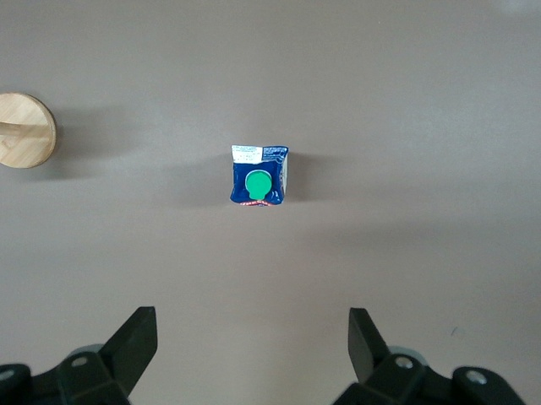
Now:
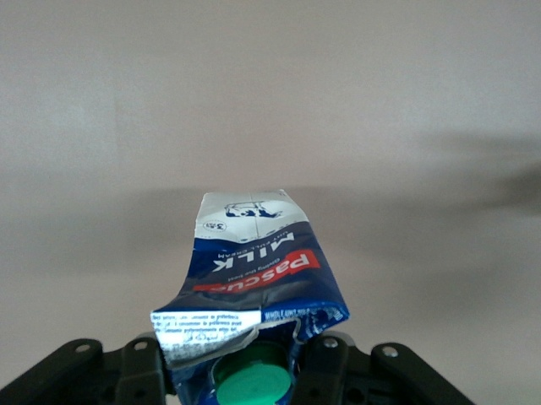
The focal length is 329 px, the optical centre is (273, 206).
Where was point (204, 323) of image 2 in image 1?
moved
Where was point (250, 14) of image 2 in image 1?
[404, 67]
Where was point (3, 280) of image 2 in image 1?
[220, 274]
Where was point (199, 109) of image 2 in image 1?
[366, 139]
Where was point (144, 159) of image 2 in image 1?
[325, 178]
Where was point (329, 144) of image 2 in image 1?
[465, 159]
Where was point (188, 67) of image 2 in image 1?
[358, 109]
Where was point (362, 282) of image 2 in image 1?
[495, 269]
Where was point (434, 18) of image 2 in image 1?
out of view
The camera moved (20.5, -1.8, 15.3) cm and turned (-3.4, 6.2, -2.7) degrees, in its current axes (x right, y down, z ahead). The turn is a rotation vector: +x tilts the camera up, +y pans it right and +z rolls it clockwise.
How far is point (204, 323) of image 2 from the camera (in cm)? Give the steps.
Match in image 1: it moved, so can't triangulate
Depth by eye ≈ 10.1 cm
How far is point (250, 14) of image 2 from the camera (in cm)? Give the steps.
Match in image 1: (404, 67)
Lens distortion: small
Without the rotation = (404, 67) rotated by (3.4, -6.2, 2.7) degrees = (374, 55)
Shift in x = 374 - 250 = 124 px
Pixels from centre = 374 - 273 = 101 px
Depth = (focal length · move right - pixels from centre · move ahead) / shift = (329 · 20.5 - 101 · 15.3) / 124 = (6744.5 - 1545.3) / 124 = 5199.2 / 124 = 41.9 cm
